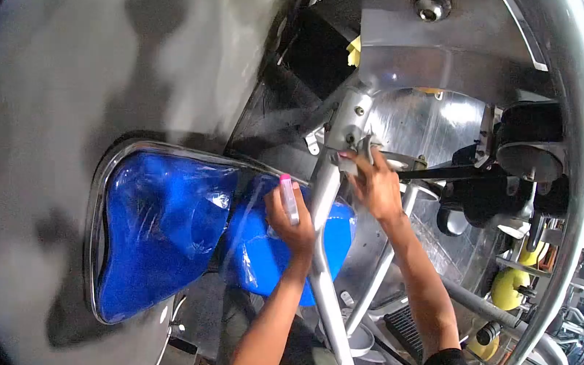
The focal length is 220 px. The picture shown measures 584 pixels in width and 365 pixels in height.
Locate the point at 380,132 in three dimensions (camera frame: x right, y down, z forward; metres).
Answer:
(0.494, -0.276, 1.156)

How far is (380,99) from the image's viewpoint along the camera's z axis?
44.23 inches

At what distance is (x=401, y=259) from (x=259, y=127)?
0.868 meters

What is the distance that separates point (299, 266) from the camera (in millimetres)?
358

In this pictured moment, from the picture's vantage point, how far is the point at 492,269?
145.5 cm

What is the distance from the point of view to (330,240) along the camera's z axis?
0.653 meters

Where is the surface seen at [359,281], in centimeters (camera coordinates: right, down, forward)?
(38.4, 57.8, 116.2)

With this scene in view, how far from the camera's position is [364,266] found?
117.0 cm

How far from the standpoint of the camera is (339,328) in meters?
0.462

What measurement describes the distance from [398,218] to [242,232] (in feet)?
1.445

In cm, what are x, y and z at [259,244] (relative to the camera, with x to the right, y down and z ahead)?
(-9.6, 18.2, 63.4)

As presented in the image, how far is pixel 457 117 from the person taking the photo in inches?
48.24

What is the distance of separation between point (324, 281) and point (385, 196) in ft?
0.745

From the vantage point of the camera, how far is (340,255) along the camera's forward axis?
2.209 ft

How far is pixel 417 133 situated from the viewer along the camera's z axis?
1.198 meters
